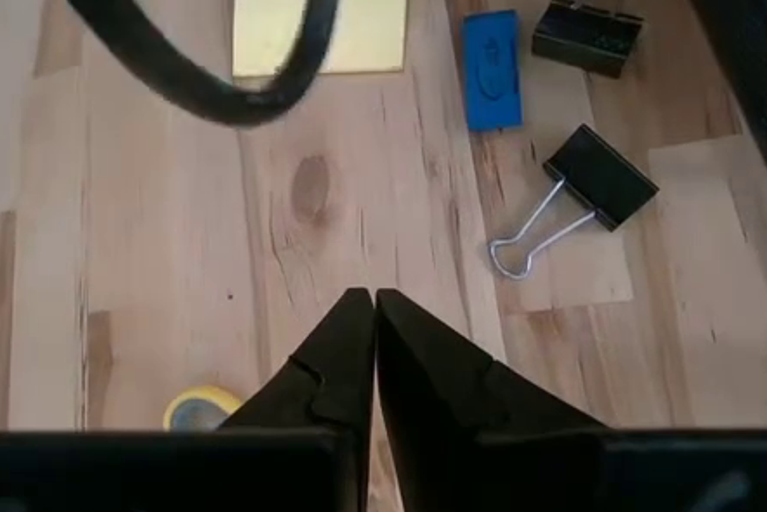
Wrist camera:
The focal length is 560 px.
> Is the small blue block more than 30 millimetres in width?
No.
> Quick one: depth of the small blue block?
209 millimetres.
